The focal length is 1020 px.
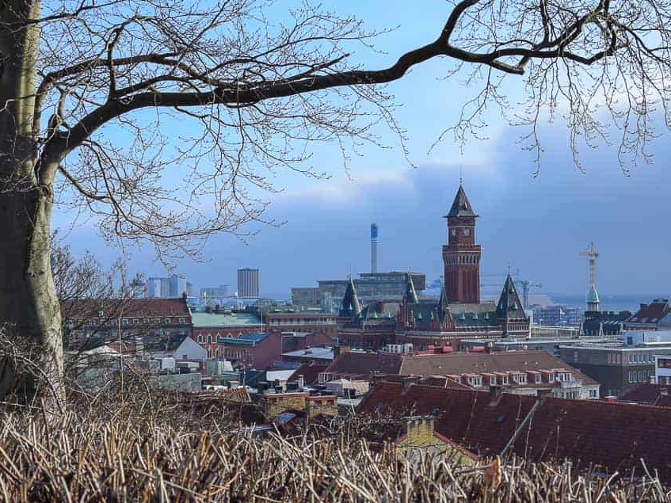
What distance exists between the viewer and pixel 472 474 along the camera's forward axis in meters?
2.83

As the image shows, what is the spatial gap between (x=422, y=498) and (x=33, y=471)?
117 centimetres

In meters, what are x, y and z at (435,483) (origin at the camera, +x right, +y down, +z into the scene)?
(0.26, 0.60, 2.65)

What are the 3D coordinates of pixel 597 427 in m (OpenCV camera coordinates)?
(7.01, 4.71, 27.43)

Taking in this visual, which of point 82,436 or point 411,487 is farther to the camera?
point 82,436

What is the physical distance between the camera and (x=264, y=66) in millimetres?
5798

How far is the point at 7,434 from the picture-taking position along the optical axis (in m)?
3.79

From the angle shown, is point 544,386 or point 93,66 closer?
point 93,66

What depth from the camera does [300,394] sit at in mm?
32556

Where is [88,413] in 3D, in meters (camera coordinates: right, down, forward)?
(-1.26, 0.82, 5.18)

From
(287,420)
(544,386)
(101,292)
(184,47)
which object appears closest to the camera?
(184,47)

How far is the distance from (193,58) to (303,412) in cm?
933

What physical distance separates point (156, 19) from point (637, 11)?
264 centimetres

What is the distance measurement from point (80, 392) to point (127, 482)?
3.68 metres

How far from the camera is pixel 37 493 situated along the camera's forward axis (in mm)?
2853

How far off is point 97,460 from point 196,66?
335 cm

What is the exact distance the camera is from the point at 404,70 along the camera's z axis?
562 centimetres

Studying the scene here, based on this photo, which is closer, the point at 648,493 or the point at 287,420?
the point at 648,493

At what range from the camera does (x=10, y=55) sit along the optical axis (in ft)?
19.7

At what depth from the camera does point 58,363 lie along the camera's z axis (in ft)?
19.4

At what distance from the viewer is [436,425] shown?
101 ft

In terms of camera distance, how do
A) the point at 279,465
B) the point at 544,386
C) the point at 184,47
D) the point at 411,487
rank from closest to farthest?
the point at 411,487
the point at 279,465
the point at 184,47
the point at 544,386

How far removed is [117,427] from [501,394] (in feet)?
97.0
